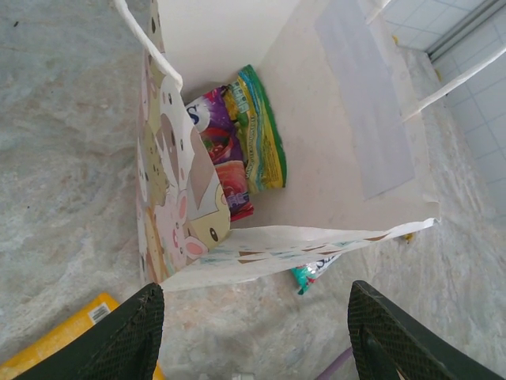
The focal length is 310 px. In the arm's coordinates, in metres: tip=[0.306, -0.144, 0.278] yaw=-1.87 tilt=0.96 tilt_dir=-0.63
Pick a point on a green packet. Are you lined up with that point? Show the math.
Green packet: pixel (261, 127)
Spot straight below the gripper: (146, 316)
Gap right in the image ~ 0.072 m
Gap up in the image ~ 0.173 m
Image right, in the arm's axes = (cos(yaw), sin(yaw)) = (cos(-1.87), sin(-1.87)) = (-0.295, -0.956)
Image up, in the arm's axes = (-sin(yaw), cos(yaw)) = (0.956, -0.295)
Move = gap right * image right + gap up * image up = 0.072 * (-0.295, -0.956) + 0.173 * (0.956, -0.295) = (0.144, -0.120) m
New position = tip + move = (0.306, -0.144) + (0.144, -0.120) = (0.450, -0.264) m
Length of the move = sqrt(0.144**2 + (-0.120)**2) = 0.187 m
Lined up (within 0.02 m)? 0.187 >= 0.02, so no
